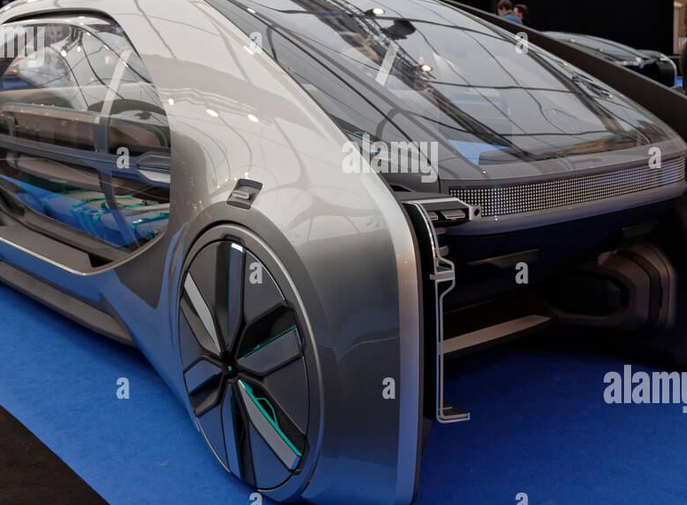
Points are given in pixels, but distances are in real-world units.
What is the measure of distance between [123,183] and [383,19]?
0.89 meters

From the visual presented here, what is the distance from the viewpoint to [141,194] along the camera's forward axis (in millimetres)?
2443

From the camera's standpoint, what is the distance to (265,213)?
183cm

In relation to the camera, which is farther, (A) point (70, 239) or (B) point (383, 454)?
(A) point (70, 239)

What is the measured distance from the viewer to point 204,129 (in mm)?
2095

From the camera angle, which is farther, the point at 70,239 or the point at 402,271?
the point at 70,239

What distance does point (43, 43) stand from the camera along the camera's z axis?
3.09 m

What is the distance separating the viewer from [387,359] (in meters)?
1.63

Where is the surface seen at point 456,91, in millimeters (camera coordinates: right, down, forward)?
(286, -409, 2166)

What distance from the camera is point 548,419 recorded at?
239 centimetres

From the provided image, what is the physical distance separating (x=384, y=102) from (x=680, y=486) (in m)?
1.13

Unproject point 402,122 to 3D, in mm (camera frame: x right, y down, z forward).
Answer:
(134, -293, 1936)

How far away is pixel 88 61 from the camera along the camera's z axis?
2.82 m

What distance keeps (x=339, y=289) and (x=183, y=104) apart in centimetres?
78

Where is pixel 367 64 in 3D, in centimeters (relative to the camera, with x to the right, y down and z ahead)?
(6, -47, 215)

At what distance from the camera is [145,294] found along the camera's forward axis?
2347 millimetres

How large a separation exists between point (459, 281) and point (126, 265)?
93 cm

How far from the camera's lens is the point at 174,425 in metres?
2.41

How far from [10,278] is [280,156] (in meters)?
1.82

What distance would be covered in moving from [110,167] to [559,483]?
1534 mm

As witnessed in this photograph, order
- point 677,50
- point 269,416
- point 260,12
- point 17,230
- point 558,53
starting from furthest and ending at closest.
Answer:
point 677,50 → point 17,230 → point 558,53 → point 260,12 → point 269,416

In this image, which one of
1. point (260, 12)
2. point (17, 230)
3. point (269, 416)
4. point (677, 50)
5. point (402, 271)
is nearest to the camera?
point (402, 271)

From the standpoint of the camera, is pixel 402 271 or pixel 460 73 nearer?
pixel 402 271
